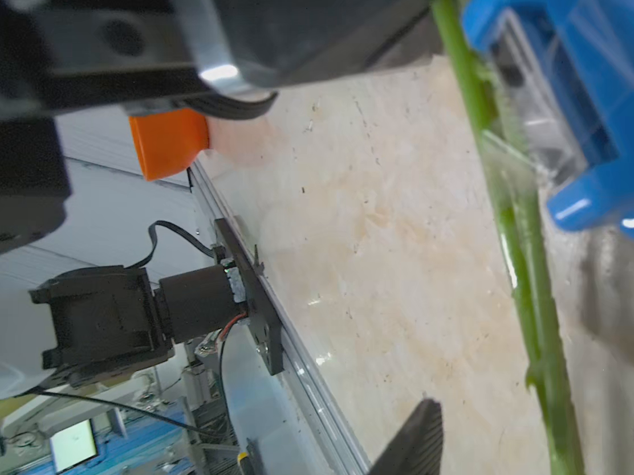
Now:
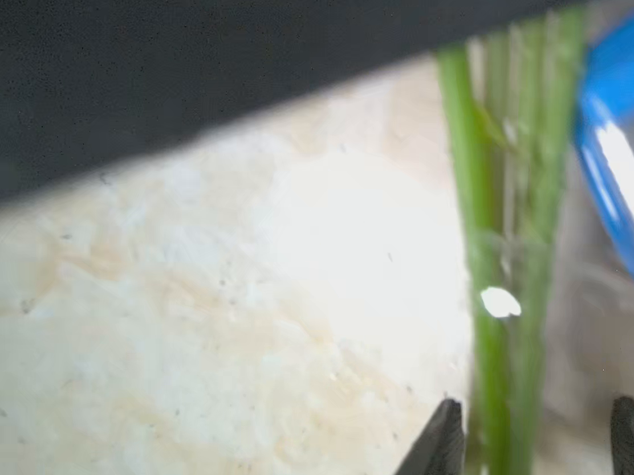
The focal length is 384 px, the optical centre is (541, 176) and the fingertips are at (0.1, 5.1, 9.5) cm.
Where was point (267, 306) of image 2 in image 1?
[451, 238]
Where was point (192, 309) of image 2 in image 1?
[417, 244]
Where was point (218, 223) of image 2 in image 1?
[423, 180]
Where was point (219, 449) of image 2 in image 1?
[436, 350]
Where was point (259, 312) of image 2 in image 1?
[447, 243]
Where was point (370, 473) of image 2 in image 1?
[519, 381]
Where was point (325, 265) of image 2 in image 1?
[478, 201]
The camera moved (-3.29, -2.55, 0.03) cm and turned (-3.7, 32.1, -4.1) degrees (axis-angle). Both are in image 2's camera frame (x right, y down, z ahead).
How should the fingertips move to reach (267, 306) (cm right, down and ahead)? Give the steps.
Match in image 1: (451, 238)
Lens distortion: small
With the camera's turn undone = (451, 238) rotated by (3.7, -32.1, 4.1) degrees = (150, 212)
Disparity in x = 150 - 267 = -117 px
Pixels from centre = 150 - 541 = -391 px
Depth = (focal length × move right - pixels from centre × move ahead) / disparity = (384 × (-3.29) - (-391) × 0.03) / (-117) = (-1263.36 - (-11.73)) / (-117) = -1251.63 / (-117) = 10.7 cm
Right of the camera ≈ -7.6 cm
Down from the camera ≈ 3.4 cm
Offset = (right, down, depth) - fingertips = (-7.6, 3.4, 10.7) - (0.1, 5.1, 9.5) = (-7.7, -1.7, 1.2) cm
Between the fingers? no
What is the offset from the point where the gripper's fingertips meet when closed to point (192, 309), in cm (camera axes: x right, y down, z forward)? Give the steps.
Match in image 1: (417, 244)
Lens distortion: small
With the camera's turn undone = (417, 244) rotated by (3.7, -32.1, 4.1) degrees = (80, 221)
Disparity in x = 80 - 192 = -112 px
Pixels from centre = 80 - 541 = -461 px
Depth = (focal length × move right - pixels from centre × move ahead) / disparity = (384 × (-3.29) - (-461) × 0.03) / (-112) = (-1263.36 - (-13.83)) / (-112) = -1249.53 / (-112) = 11.2 cm
Right of the camera ≈ -10.2 cm
Down from the camera ≈ 3.6 cm
Offset = (right, down, depth) - fingertips = (-10.2, 3.6, 11.2) - (0.1, 5.1, 9.5) = (-10.3, -1.5, 1.7) cm
Between the fingers? no
